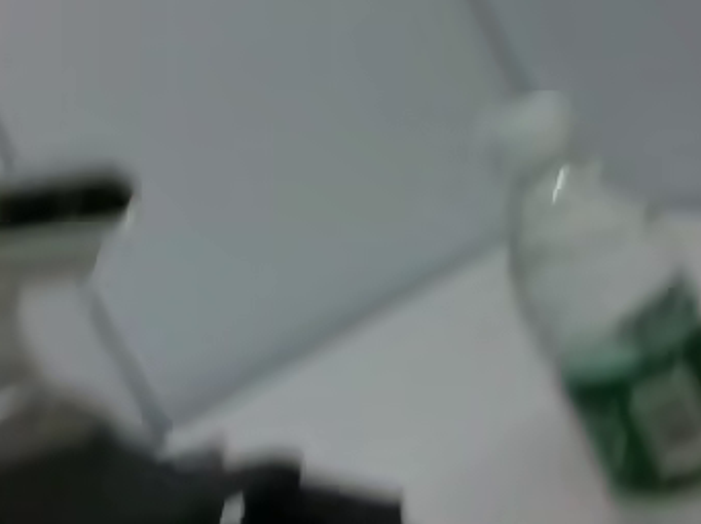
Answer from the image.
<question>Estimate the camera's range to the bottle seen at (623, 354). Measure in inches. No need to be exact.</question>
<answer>17</answer>
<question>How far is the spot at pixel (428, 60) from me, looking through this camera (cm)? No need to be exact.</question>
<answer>90</answer>
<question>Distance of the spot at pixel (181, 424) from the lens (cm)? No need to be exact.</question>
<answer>88</answer>
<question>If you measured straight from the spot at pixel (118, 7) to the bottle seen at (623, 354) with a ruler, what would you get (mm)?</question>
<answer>505</answer>
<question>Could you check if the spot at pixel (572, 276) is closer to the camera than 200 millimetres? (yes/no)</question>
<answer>no</answer>
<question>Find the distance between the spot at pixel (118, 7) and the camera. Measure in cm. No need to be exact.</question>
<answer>82</answer>
